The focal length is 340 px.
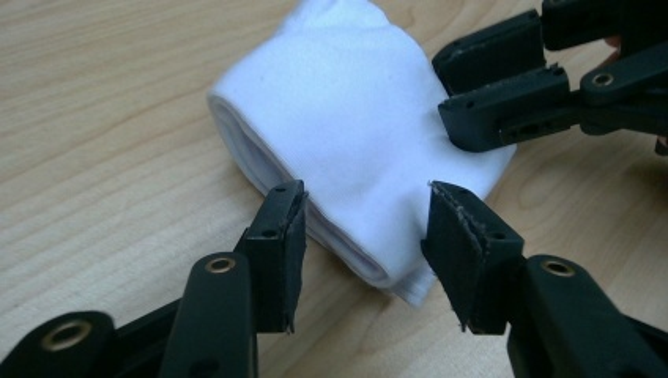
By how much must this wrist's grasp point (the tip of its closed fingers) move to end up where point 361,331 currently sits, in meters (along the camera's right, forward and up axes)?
(0.000, 0.003, -0.041)

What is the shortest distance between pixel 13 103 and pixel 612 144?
28.1 cm

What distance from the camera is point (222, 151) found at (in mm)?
140

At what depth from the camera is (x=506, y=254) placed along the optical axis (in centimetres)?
6.6

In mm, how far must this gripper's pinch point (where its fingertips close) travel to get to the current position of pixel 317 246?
25

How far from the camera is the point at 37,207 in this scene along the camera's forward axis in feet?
0.38

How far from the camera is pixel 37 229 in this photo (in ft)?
0.37

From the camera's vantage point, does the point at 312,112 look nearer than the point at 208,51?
Yes

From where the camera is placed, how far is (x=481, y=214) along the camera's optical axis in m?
0.08

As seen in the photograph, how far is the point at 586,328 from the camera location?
0.169 ft

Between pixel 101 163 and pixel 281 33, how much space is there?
8.3 centimetres

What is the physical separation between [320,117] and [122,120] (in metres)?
0.09

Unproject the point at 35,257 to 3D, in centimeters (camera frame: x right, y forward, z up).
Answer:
(-9.6, 10.9, -2.2)

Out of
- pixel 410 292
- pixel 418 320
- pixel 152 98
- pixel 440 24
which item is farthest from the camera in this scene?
pixel 440 24

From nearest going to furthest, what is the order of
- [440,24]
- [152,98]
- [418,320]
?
[418,320] → [152,98] → [440,24]

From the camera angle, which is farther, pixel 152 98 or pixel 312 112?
pixel 152 98

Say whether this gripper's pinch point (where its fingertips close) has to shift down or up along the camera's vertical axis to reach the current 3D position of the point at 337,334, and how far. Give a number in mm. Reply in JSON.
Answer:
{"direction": "down", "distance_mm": 41}

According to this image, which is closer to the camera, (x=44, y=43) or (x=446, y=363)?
(x=446, y=363)

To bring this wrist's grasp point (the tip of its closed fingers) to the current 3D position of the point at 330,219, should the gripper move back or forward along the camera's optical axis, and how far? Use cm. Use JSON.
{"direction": "back", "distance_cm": 2.2}

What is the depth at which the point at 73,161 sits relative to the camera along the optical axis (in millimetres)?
126

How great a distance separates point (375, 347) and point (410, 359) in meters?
0.01

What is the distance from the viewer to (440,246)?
3.39 inches

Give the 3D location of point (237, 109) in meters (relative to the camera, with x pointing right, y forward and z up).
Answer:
(-0.026, 0.093, 0.022)

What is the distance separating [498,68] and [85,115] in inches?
6.56

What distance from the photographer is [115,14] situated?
16.6 cm

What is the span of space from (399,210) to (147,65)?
0.438ft

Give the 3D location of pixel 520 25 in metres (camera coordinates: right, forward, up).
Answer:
(0.068, 0.124, 0.060)
